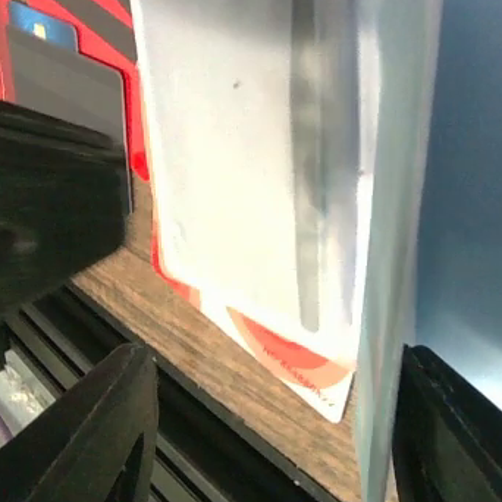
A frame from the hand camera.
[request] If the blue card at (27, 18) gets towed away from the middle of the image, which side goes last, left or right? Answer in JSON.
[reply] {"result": "right"}
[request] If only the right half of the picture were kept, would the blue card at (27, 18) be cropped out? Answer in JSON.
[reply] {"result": "yes"}
